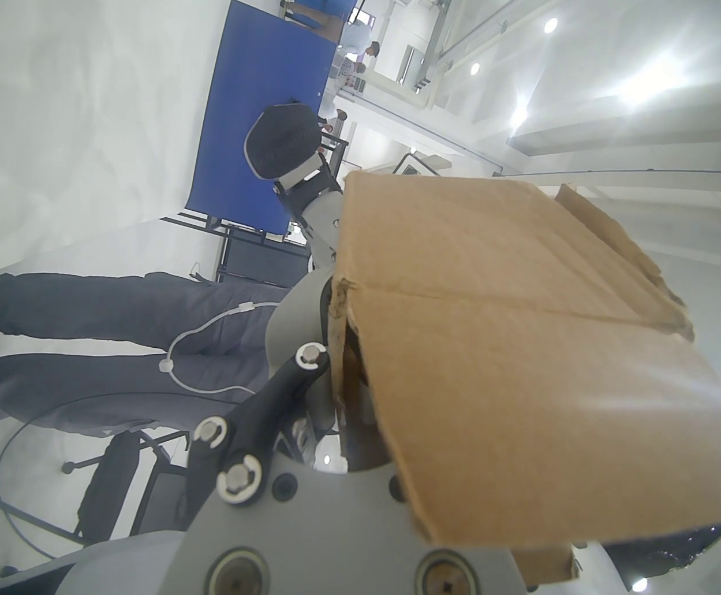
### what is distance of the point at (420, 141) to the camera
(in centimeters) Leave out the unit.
513.7

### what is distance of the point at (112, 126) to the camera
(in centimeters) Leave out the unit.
21.8

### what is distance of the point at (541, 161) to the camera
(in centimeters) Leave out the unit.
467.0

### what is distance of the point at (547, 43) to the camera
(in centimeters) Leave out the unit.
369.0

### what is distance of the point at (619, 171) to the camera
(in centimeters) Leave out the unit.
368.6

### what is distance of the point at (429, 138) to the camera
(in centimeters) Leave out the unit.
497.8

